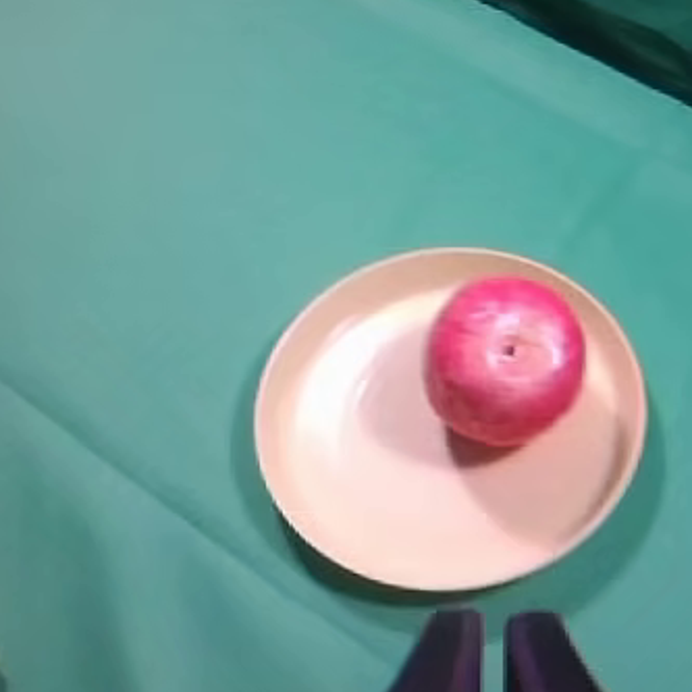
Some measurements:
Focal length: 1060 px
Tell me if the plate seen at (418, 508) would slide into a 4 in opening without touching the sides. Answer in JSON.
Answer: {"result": false}
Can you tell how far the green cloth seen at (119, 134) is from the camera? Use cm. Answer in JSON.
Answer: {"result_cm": 60.7}
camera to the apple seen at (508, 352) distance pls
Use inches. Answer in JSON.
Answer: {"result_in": 17.5}
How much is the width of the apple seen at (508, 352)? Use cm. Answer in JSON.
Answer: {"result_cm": 7.0}
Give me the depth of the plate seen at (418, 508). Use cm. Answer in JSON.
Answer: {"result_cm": 48.3}
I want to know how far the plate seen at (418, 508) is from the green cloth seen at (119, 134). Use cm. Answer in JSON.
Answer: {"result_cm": 29.7}
